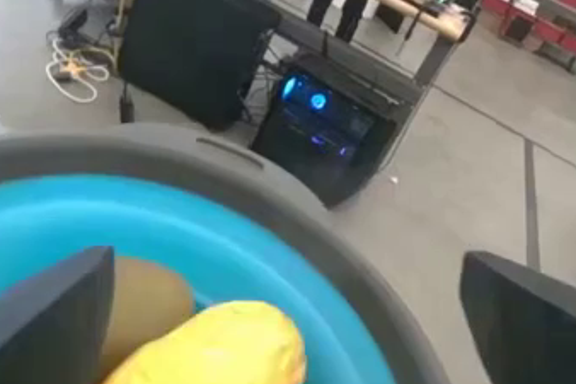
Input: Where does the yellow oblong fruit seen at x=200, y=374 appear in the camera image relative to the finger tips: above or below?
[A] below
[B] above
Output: [A] below
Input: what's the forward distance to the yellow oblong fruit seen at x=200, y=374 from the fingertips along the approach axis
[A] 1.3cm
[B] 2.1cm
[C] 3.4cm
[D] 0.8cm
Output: [C] 3.4cm
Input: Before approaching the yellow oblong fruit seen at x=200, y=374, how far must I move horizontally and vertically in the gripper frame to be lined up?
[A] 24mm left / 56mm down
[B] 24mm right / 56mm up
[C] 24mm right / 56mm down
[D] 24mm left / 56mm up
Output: [A] 24mm left / 56mm down
